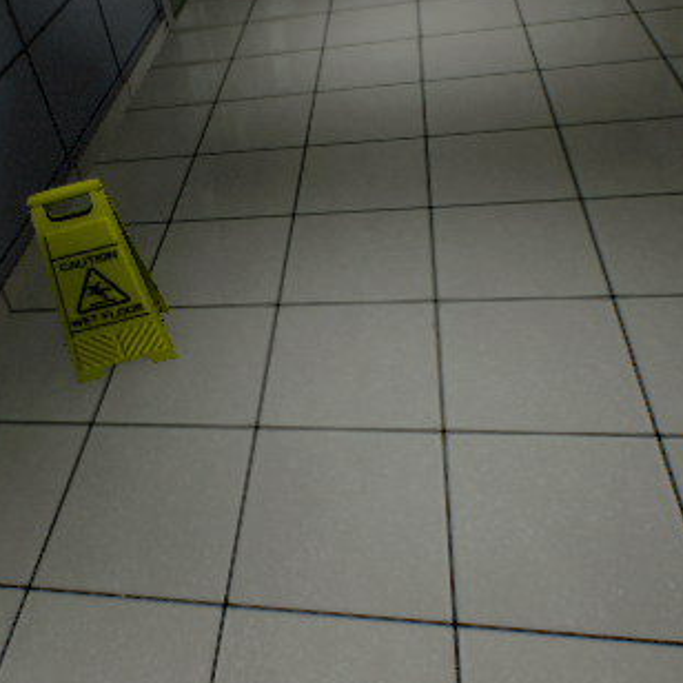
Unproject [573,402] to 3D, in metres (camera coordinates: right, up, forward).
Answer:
(0.58, -0.15, 1.99)

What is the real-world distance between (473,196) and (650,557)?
140cm

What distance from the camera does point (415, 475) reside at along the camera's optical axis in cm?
186

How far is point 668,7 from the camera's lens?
358 cm

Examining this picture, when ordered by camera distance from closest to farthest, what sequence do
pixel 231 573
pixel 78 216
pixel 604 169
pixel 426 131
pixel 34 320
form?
1. pixel 231 573
2. pixel 78 216
3. pixel 34 320
4. pixel 604 169
5. pixel 426 131

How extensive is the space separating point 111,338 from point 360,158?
1349 mm

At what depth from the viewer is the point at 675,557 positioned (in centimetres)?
168

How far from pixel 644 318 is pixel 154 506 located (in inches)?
57.6

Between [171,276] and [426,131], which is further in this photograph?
[426,131]

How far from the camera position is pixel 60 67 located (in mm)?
2814

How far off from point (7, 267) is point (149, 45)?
199cm

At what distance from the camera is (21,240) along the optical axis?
8.25 feet

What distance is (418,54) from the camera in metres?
3.54

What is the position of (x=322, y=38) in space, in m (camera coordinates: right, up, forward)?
(-0.12, 1.67, 3.81)

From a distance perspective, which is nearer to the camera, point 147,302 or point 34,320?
point 147,302

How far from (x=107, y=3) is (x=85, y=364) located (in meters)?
2.14

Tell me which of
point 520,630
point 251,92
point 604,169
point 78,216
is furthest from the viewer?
point 251,92

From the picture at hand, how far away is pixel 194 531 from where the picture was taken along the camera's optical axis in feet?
5.83

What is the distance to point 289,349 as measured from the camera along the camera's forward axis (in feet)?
7.19

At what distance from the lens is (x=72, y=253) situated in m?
1.92

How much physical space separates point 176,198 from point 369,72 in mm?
1256

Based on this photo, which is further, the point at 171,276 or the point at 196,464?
the point at 171,276

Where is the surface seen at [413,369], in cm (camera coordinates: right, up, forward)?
(19, -7, 210)
